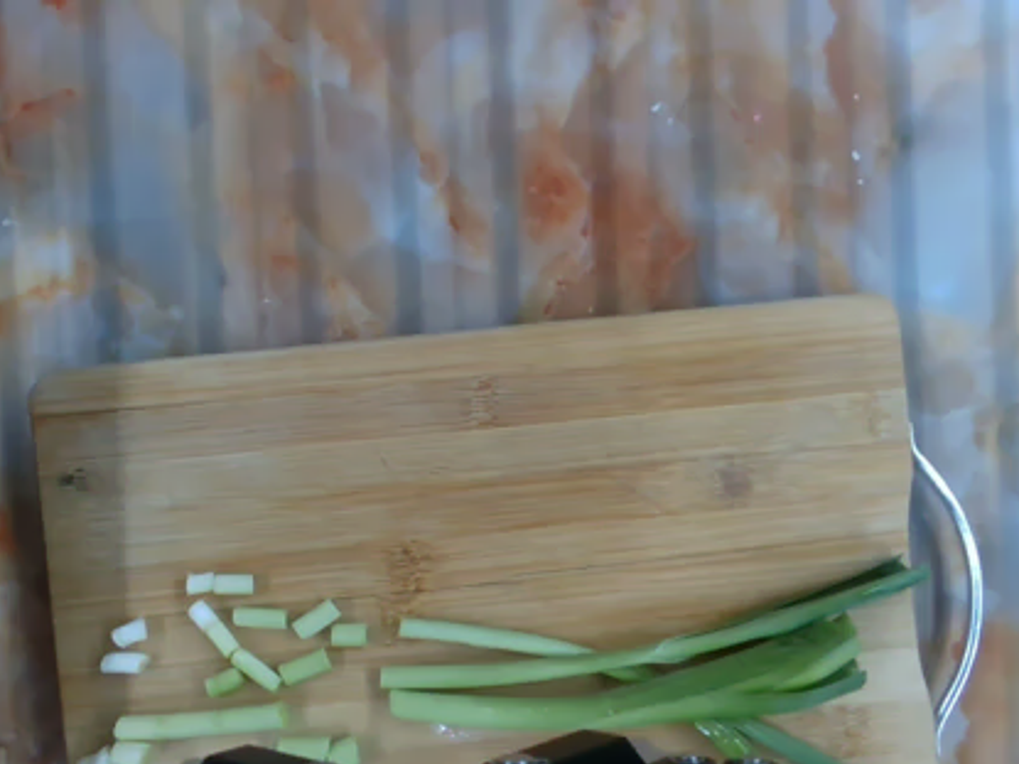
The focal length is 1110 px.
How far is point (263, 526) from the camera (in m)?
0.431
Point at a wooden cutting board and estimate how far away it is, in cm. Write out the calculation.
Position in the image: (597, 480)
Endpoints: (52, 591), (908, 510)
Apparent size = √((908 − 52)² + (591 − 510)²) = 860 px
True size ≈ 33.5 cm
Depth = focal length × true size ÷ apparent size = 1110 × 33.5 ÷ 860 = 43.2 cm
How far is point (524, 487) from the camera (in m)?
0.433
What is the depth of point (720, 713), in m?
0.420
